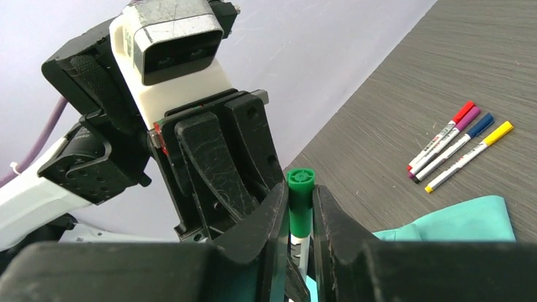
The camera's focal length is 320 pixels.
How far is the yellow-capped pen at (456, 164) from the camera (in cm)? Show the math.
Physical size ≈ 13.8 cm
Edges: (426, 189), (510, 123)
Apparent size = √((510 − 426)² + (189 − 123)²) = 107 px
Distance = focal length × physical size / apparent size = 320 × 13.8 / 107 = 41.3 cm
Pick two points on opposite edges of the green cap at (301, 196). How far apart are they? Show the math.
Physical size ≈ 3.3 cm
Edges: (301, 168), (301, 237)
Apparent size = 237 − 168 = 69 px
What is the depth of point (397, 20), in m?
0.735
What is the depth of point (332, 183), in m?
0.594
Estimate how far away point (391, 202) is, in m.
0.483
